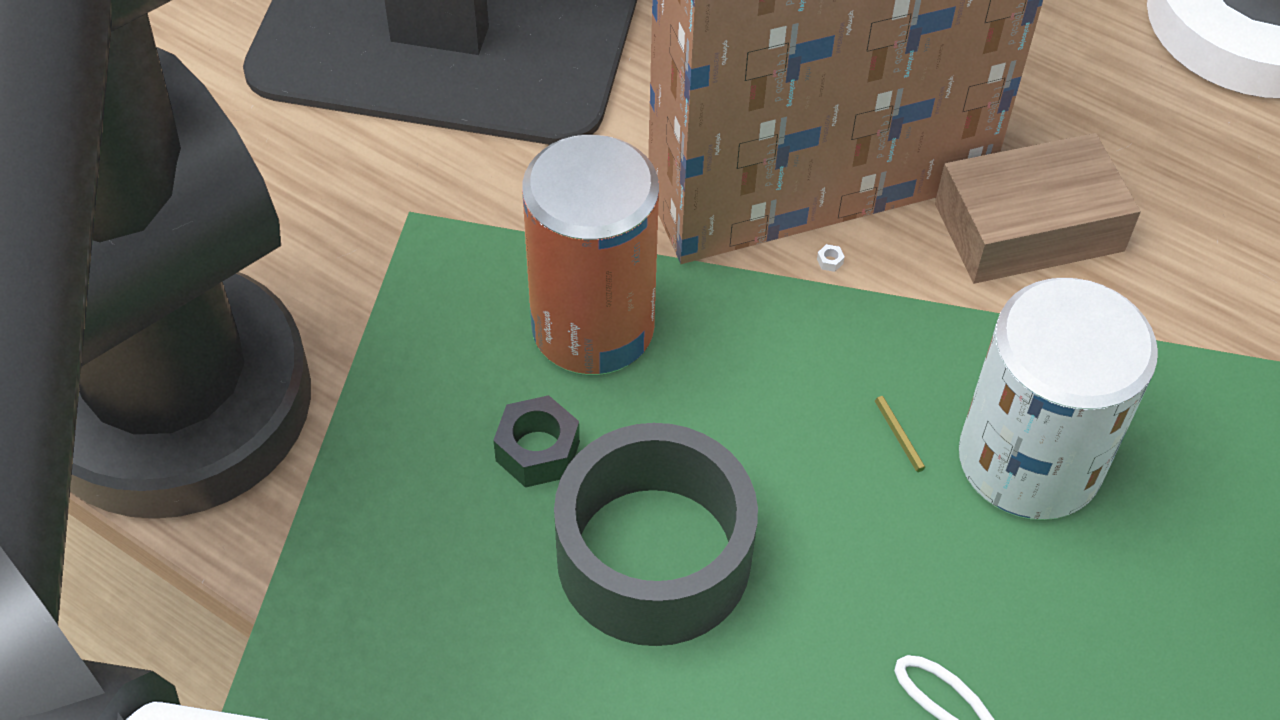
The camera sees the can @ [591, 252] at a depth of 797 mm.
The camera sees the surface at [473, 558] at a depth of 824 mm.
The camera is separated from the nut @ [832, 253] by 933 mm.
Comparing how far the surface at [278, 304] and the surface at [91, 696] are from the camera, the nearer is the surface at [91, 696].
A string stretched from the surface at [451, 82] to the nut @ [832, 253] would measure 251 mm.
